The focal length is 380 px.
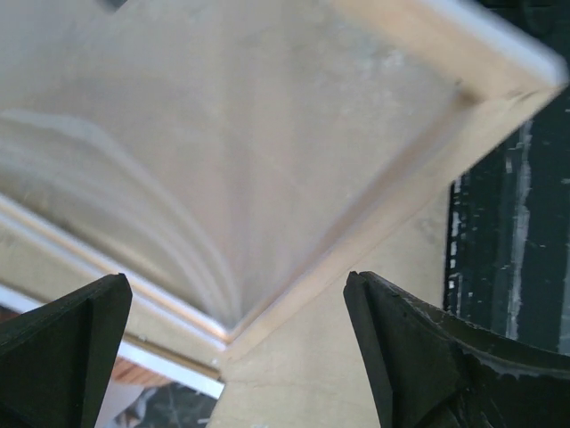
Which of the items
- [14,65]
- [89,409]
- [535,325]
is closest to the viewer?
[89,409]

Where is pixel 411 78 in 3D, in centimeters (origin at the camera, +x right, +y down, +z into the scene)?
(12.0, -12.9, 37.2)

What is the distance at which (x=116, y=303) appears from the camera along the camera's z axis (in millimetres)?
132

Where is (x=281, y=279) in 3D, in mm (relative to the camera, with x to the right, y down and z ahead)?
(-4, 64, 376)

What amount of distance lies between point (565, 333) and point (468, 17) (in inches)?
15.49

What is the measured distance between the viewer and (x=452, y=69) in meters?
0.12

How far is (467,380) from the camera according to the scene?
0.07 meters

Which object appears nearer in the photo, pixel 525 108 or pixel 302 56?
pixel 525 108

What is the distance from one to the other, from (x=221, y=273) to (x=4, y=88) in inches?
10.74

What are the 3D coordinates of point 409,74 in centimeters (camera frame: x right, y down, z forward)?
(11.7, -13.2, 37.2)

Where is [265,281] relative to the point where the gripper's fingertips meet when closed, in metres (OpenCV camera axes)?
(-0.002, 0.039, 0.228)

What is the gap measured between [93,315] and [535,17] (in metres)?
0.44

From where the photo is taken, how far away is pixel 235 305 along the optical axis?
374 millimetres

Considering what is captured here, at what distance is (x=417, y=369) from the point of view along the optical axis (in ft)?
0.32

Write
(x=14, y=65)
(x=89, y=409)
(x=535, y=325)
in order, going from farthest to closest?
(x=535, y=325)
(x=14, y=65)
(x=89, y=409)

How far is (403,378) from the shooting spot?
107mm

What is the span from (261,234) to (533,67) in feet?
0.92

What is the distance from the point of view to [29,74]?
1.138ft

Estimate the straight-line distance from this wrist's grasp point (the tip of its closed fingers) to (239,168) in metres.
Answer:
0.23

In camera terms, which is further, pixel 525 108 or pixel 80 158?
pixel 80 158

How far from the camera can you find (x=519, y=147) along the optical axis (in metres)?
0.38

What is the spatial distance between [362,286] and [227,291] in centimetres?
24.8

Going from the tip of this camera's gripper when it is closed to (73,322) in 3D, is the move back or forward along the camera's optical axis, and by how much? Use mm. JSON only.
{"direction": "back", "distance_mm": 47}

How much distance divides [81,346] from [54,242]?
0.30 m

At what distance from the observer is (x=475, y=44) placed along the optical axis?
116 millimetres

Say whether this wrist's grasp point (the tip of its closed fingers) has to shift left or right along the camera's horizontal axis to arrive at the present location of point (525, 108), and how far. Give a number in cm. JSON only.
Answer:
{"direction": "right", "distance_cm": 9.4}
